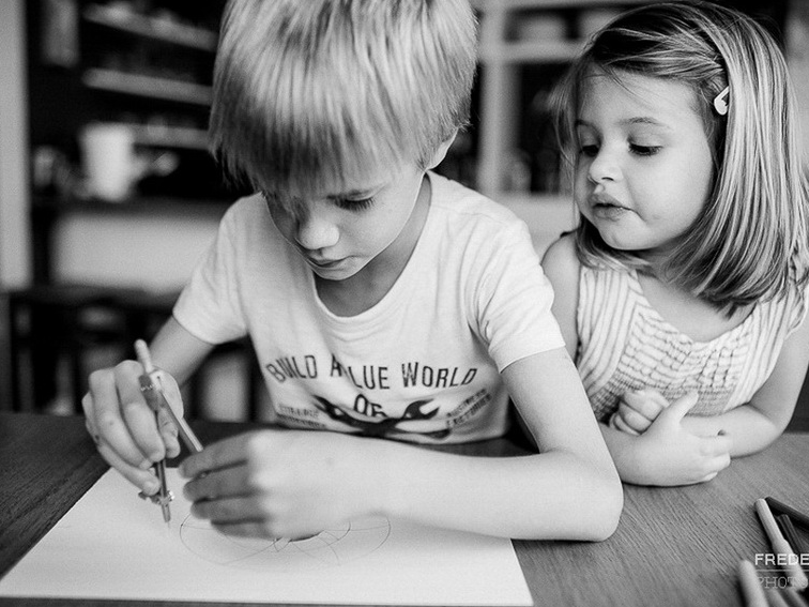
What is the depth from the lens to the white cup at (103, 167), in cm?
267.2
